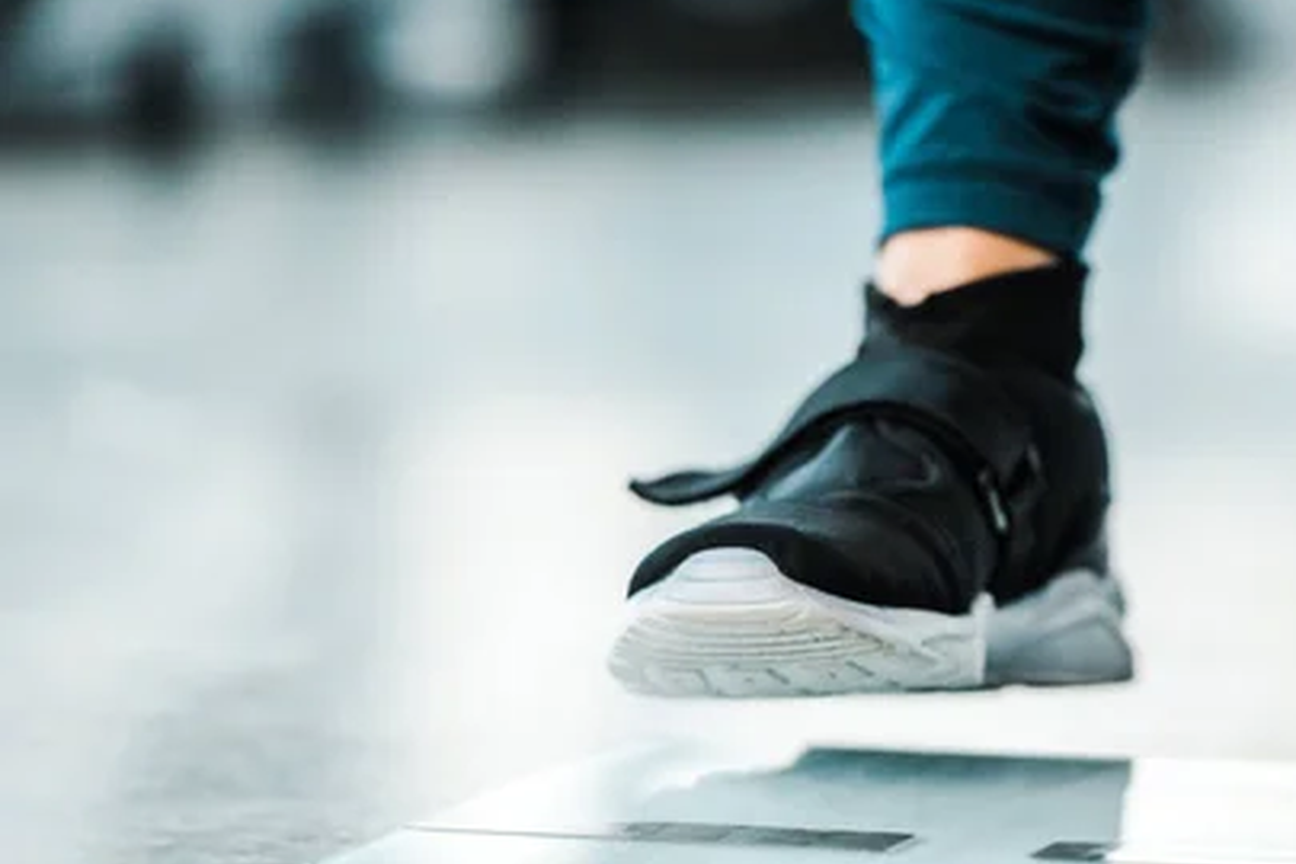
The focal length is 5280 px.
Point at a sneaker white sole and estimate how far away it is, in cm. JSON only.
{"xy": [852, 638], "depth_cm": 167.2}
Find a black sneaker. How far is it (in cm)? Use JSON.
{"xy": [900, 526], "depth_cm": 171.1}
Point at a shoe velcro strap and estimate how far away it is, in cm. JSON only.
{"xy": [900, 401], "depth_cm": 175.5}
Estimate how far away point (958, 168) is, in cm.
182.4
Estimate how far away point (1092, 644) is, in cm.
183.9
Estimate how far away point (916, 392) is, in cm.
176.1
